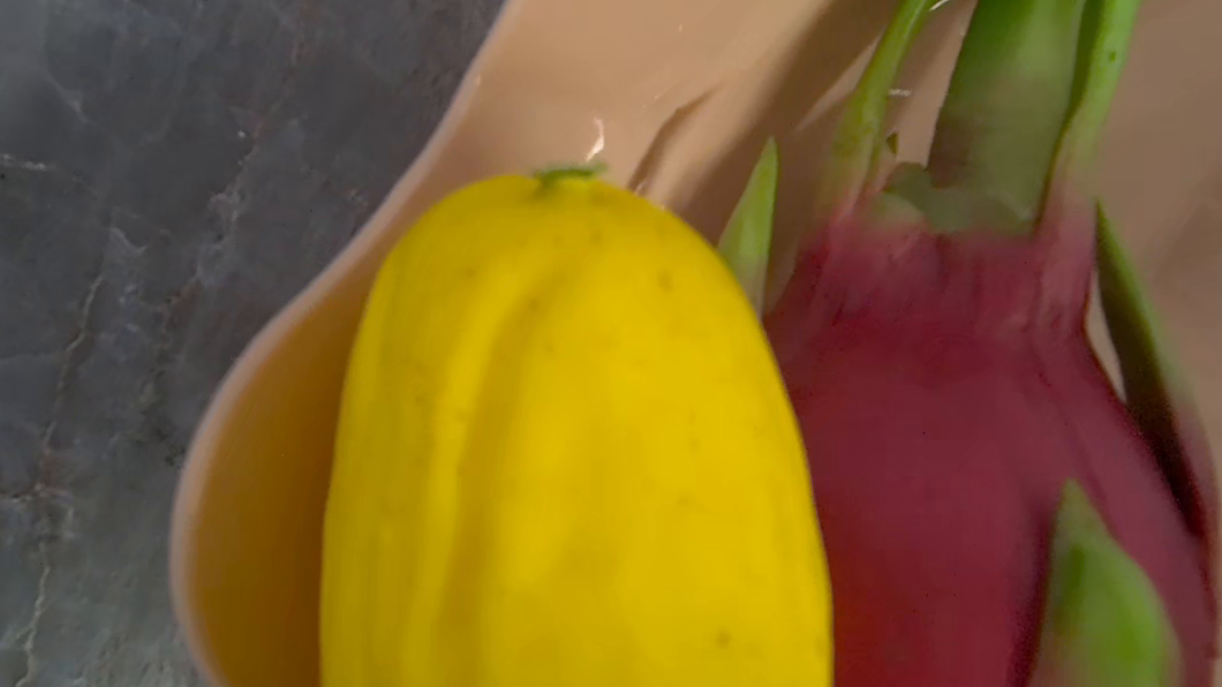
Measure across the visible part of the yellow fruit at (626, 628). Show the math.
Physical size ≈ 4.3 cm
Opposite edges: (322, 628), (829, 628)
Size in pixels = 829 − 322 = 507 px
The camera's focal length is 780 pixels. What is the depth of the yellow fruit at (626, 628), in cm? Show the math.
Depth = focal length × physical size / size in pixels = 780 × 4.3 / 507 = 6.6 cm
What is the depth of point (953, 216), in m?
0.113
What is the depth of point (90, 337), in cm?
13.2
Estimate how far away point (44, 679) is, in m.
0.134
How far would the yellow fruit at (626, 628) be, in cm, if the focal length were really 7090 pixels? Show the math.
Depth = focal length × physical size / size in pixels = 7090 × 4.3 / 507 = 60.1 cm
